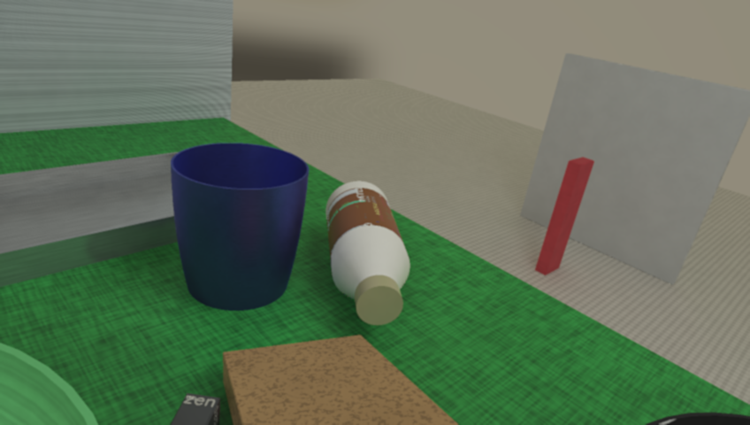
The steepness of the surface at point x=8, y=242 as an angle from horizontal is 0°.
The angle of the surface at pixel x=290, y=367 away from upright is 70°.
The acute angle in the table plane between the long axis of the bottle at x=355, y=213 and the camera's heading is 11°.
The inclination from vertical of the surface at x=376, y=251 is 62°.
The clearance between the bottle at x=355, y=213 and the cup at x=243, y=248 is 2.5 centimetres.
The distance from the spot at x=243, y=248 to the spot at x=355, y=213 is 9.6 centimetres.
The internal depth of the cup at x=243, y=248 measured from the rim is 8.8 centimetres.
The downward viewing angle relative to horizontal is 24°.
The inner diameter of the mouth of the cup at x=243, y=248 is 8.5 centimetres.
